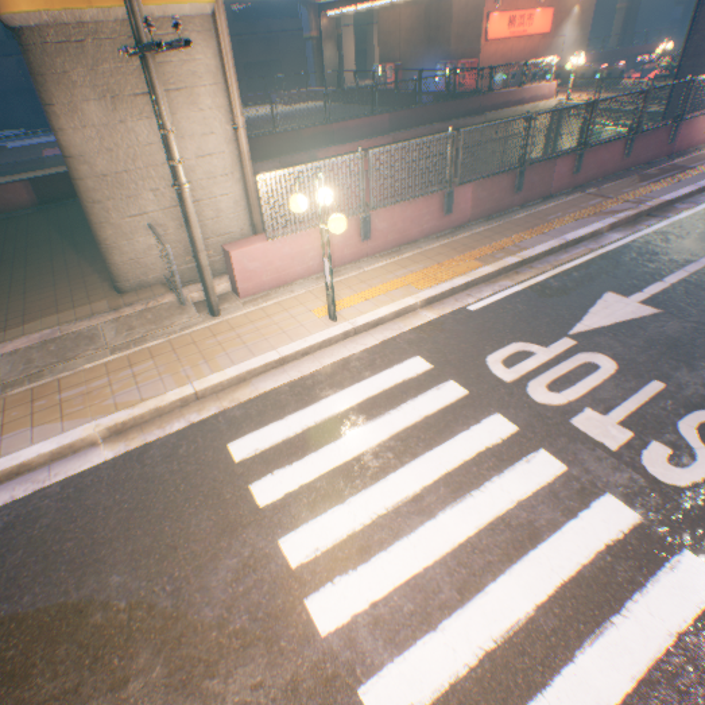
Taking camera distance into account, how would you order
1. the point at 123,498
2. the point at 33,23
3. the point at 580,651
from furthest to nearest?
the point at 33,23, the point at 123,498, the point at 580,651

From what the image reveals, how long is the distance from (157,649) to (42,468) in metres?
2.98

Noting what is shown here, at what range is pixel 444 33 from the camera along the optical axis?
31941mm

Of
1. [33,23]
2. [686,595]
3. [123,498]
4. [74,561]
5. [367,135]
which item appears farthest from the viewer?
[367,135]

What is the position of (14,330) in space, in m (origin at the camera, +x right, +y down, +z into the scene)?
(-6.16, -0.40, 7.44)

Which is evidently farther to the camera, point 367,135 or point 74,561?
point 367,135

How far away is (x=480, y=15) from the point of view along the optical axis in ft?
95.5

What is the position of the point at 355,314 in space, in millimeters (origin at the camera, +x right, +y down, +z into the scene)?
(27, -685, 7586)

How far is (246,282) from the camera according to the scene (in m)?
8.07

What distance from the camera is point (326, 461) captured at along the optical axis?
208 inches

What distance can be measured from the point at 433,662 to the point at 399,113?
71.0 ft

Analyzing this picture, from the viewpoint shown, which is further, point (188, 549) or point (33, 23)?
point (33, 23)

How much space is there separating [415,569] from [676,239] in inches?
380

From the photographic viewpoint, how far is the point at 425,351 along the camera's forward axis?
6.98m

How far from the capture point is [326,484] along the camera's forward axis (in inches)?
198

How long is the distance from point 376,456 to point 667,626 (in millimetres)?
2894

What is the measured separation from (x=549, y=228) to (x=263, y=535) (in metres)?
9.20

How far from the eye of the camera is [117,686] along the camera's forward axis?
3.54 m

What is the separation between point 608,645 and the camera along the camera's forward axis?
3.73 m

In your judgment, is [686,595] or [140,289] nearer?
[686,595]

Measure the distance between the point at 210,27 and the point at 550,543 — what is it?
9077 mm

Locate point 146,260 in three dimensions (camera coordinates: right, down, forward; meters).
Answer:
(-4.13, -1.84, 8.26)

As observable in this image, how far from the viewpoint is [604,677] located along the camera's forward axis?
3.56 m
